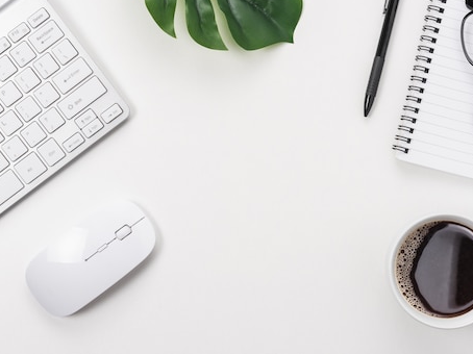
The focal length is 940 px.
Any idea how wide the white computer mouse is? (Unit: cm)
roughly 5.7 cm
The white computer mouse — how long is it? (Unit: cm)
roughly 11.1 cm
